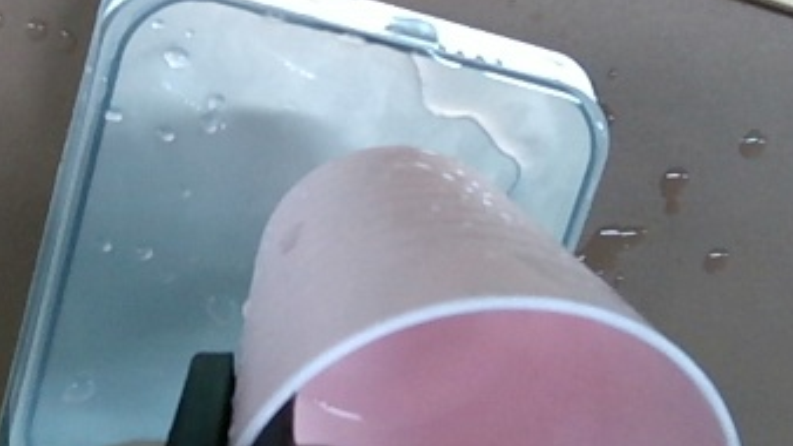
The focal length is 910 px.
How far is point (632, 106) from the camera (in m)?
0.30
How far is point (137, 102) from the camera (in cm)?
22.4
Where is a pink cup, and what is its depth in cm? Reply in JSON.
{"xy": [439, 341], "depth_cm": 20.2}
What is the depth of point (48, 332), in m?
0.23
